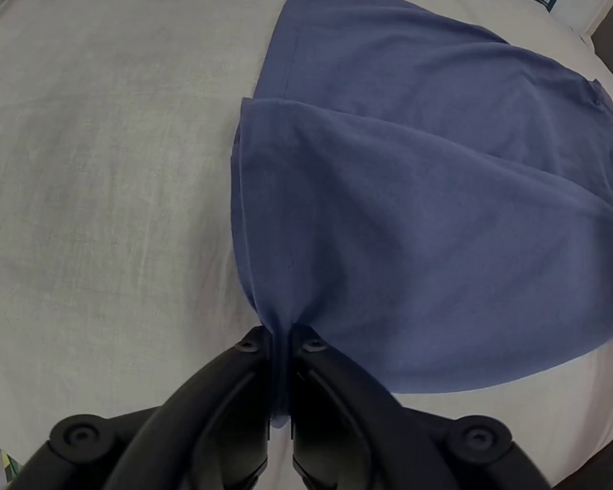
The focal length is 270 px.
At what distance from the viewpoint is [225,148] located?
0.14m

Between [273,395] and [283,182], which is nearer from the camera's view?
[273,395]

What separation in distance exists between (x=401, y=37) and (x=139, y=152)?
22.3 cm

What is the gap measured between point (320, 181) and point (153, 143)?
0.326 ft

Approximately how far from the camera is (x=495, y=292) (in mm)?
140

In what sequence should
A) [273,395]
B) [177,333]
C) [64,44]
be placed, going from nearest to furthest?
1. [273,395]
2. [177,333]
3. [64,44]

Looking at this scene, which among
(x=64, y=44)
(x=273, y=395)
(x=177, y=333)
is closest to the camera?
(x=273, y=395)

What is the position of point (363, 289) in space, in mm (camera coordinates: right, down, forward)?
(27, 21, 129)

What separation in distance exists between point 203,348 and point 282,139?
0.11 metres

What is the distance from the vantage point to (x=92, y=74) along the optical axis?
136 millimetres

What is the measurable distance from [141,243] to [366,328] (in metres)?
0.12

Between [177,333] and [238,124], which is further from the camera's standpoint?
[238,124]

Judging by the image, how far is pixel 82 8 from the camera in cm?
15.2

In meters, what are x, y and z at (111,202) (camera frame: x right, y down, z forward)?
(-0.107, -0.021, 0.122)

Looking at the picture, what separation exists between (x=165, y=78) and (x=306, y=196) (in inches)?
5.11

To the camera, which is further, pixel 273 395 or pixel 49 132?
pixel 49 132

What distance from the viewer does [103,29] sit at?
0.484 ft

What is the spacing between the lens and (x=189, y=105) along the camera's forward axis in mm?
140

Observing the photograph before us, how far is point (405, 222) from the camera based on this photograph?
0.449 feet

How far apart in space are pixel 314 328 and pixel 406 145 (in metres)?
0.11

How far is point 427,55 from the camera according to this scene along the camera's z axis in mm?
172

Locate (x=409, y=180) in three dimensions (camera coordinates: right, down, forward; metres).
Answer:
(0.058, -0.034, 0.141)

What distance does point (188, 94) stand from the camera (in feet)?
0.46
